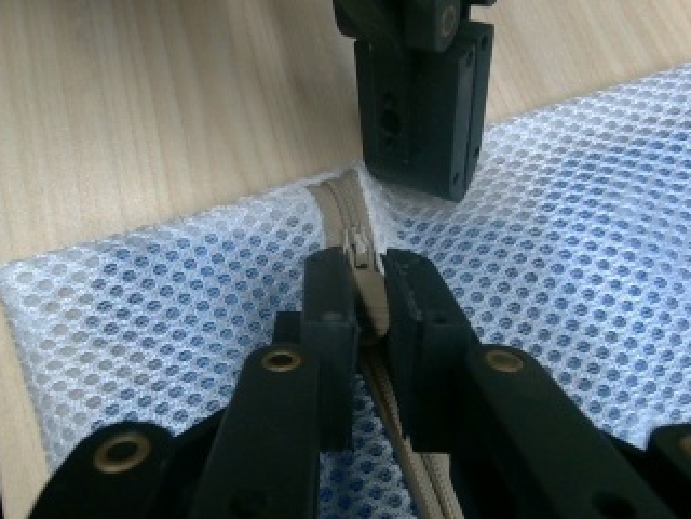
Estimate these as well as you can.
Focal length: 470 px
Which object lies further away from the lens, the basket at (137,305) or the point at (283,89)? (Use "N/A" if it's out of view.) N/A
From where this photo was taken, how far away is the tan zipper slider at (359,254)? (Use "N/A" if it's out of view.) around 9.9 cm
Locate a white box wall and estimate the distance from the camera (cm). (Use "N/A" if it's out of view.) N/A
